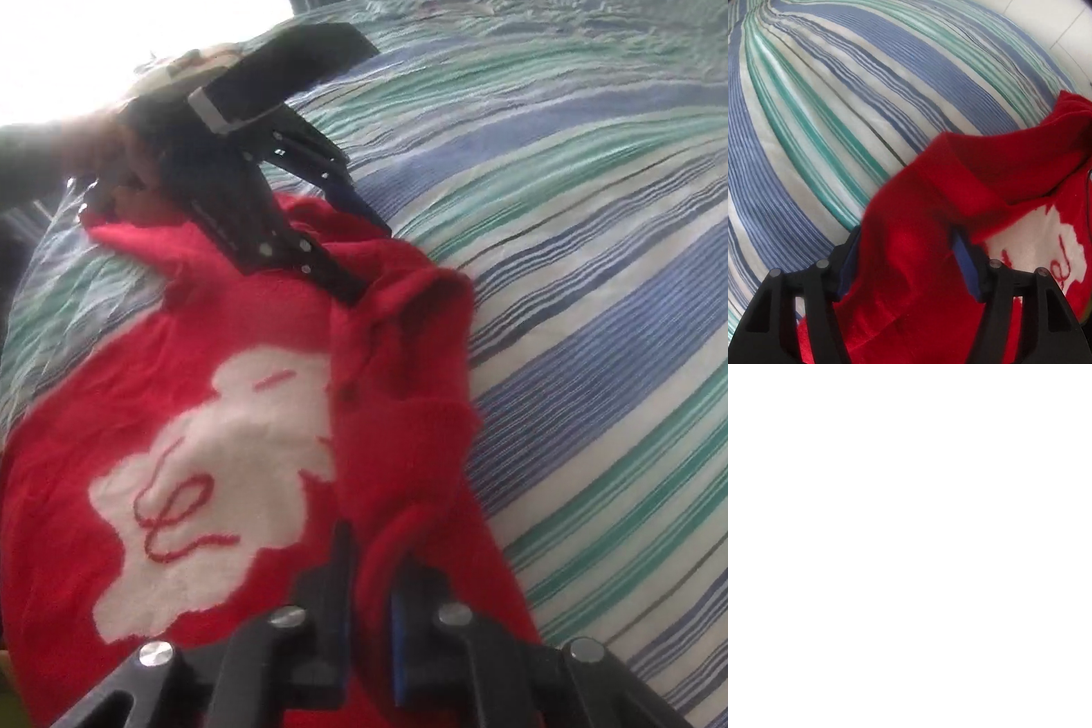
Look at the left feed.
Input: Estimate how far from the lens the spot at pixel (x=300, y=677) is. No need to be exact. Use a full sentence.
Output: The spot at pixel (x=300, y=677) has a depth from the camera of 6 centimetres.
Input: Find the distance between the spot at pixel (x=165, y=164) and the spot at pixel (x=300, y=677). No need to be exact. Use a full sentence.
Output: The estimated distance from the spot at pixel (x=300, y=677) to the spot at pixel (x=165, y=164) is 17 centimetres.
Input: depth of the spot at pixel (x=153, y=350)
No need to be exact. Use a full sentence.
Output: The spot at pixel (x=153, y=350) appears at a camera distance of 27 centimetres.
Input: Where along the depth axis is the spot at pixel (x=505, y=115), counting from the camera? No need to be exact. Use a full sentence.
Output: Measured from the camera, the spot at pixel (x=505, y=115) is 32 centimetres away.
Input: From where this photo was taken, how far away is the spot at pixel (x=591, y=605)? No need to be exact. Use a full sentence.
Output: From where the picture was taken, the spot at pixel (x=591, y=605) is about 13 centimetres away.
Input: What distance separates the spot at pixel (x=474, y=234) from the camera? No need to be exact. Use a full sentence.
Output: The camera is separated from the spot at pixel (x=474, y=234) by 25 centimetres.
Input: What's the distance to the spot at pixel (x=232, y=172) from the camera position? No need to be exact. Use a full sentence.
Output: Seen from the camera, the spot at pixel (x=232, y=172) lies at a depth of 15 centimetres.
